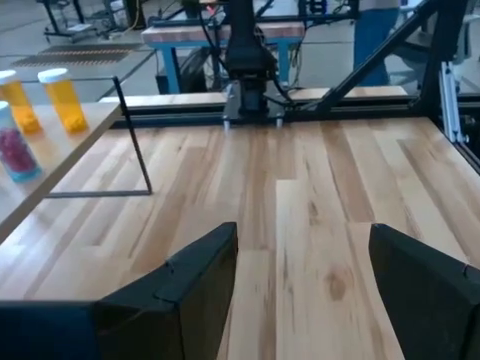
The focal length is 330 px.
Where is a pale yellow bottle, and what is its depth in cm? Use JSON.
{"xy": [54, 78], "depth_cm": 31.7}
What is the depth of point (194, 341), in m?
0.065
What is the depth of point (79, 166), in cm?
56.9
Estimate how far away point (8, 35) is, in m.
4.510
